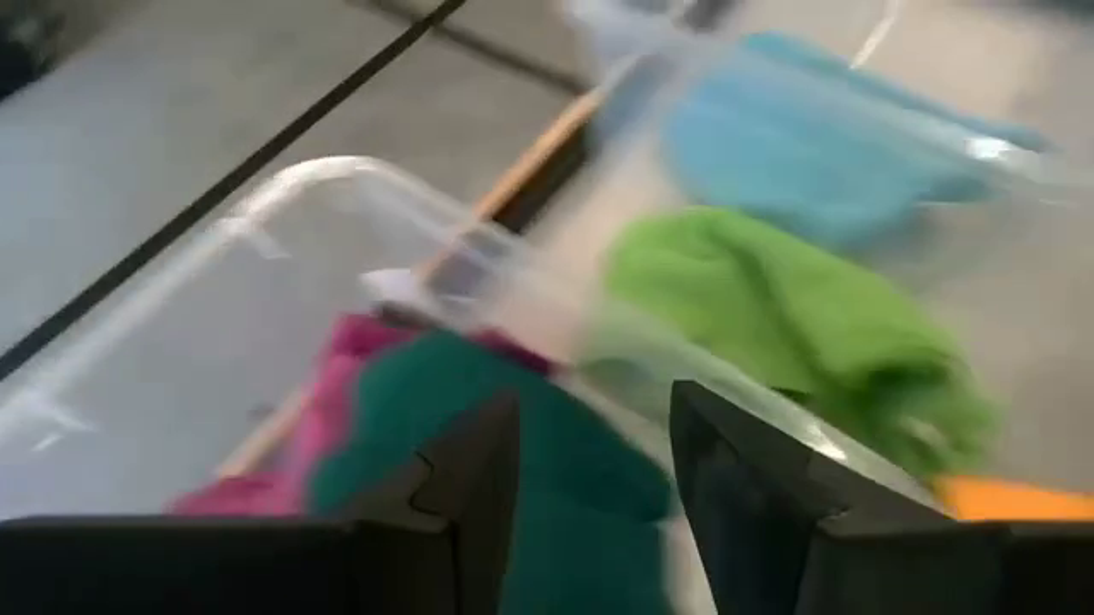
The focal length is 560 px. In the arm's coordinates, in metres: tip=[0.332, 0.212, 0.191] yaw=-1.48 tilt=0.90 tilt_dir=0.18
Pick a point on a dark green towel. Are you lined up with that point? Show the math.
Dark green towel: at (547, 470)
Where the gripper would land if lowered straight down: (609, 485)
Error right in the image ≈ -0.017 m
Error up in the image ≈ 0.003 m
Image right, in the arm's axes = (cos(yaw), sin(yaw)) = (cos(-1.48), sin(-1.48)) = (0.091, -0.996)
Image up, in the arm's axes = (-sin(yaw), cos(yaw)) = (0.996, 0.091)
Move = error right * image right + error up * image up = -0.017 * (0.091, -0.996) + 0.003 * (0.996, 0.091) = (0.001, 0.017) m
Target = tip + move = (0.332, 0.212) + (0.001, 0.017) = (0.333, 0.229) m
Length of the move = sqrt(0.001^2 + 0.017^2) = 0.017 m
Lined up (within 0.02 m)? 0.017 < 0.02, so yes
